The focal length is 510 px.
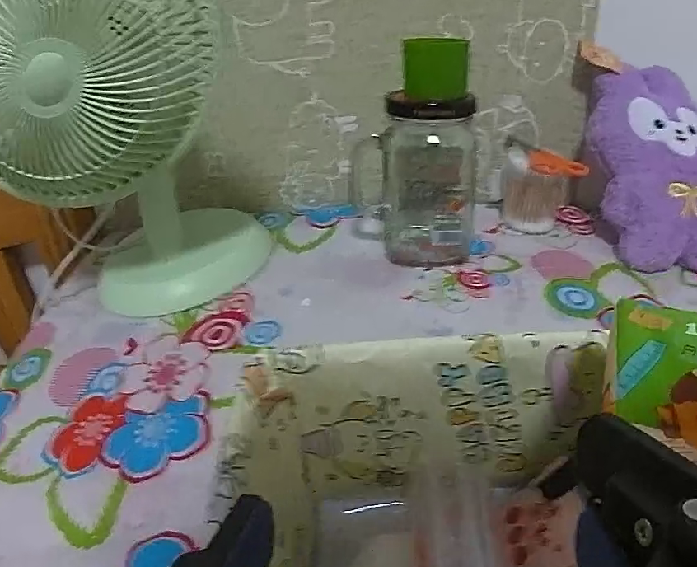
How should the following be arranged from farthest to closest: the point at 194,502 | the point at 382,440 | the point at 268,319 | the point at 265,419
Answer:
the point at 268,319 → the point at 194,502 → the point at 382,440 → the point at 265,419

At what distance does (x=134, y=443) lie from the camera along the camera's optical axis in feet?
0.927

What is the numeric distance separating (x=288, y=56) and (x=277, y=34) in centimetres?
2.7

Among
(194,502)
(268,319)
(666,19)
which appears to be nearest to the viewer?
(194,502)

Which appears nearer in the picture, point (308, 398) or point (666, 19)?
point (308, 398)

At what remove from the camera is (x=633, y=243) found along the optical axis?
0.401 metres

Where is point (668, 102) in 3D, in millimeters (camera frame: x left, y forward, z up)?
(-301, 405, 193)

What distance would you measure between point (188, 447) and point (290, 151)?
34.2cm

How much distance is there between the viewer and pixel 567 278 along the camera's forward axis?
0.398 metres

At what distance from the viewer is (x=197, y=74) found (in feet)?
0.976

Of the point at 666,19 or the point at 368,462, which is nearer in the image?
the point at 368,462

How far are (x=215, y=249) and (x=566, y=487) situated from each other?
36.2cm

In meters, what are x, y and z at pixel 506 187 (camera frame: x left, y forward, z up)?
(-0.150, 0.474, 0.097)

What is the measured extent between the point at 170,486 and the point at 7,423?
16.8cm

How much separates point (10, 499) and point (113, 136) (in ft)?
0.770

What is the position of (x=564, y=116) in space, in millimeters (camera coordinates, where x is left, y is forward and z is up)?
(-221, 488, 187)

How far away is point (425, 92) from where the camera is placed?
362mm

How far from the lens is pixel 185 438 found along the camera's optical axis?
0.283 metres

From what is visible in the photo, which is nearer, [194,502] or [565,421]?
[565,421]

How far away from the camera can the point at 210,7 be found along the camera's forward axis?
0.274 metres

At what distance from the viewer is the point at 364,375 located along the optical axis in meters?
0.184

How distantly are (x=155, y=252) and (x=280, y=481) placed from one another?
32.1cm

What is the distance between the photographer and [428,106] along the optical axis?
0.360 metres
